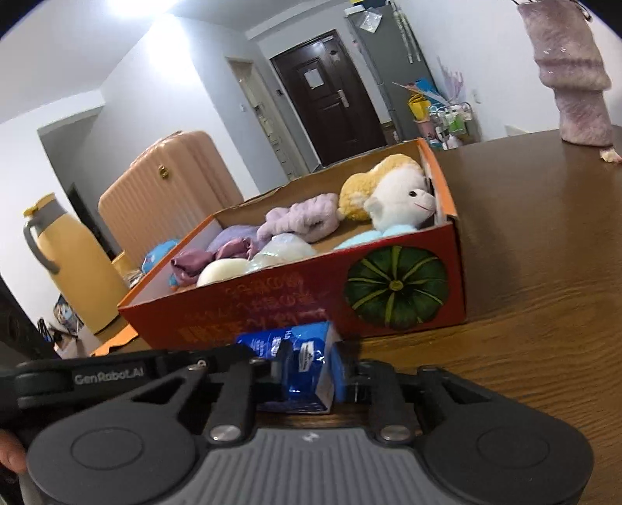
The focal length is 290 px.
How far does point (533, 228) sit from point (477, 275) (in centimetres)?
7.9

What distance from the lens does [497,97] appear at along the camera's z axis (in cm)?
94.0

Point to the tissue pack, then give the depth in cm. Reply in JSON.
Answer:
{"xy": [303, 350], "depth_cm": 16.0}

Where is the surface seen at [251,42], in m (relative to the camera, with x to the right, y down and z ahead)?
(-0.919, -3.620, 3.214)

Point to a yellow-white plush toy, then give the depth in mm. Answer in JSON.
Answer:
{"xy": [393, 194], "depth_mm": 232}

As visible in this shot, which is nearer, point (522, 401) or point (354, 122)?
point (522, 401)

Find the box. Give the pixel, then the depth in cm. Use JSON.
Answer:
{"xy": [272, 311], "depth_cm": 18.7}

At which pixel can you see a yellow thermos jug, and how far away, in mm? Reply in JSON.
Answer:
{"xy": [74, 264], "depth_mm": 421}

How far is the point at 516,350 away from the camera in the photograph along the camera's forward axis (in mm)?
124

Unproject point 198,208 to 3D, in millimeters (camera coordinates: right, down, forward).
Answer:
(-205, -131, 484)

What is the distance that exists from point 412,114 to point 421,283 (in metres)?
2.851

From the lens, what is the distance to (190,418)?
0.217 ft

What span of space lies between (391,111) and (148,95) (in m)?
2.511

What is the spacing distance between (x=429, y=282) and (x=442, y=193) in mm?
51

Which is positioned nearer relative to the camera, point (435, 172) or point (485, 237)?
point (435, 172)

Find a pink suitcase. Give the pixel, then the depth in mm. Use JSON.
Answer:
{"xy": [163, 187], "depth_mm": 467}

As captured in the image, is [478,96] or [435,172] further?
[478,96]

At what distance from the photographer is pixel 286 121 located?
3754 mm

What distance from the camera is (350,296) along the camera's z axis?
0.161 m

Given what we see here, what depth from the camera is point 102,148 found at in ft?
8.791

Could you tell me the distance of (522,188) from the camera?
241 millimetres

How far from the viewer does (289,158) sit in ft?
11.787
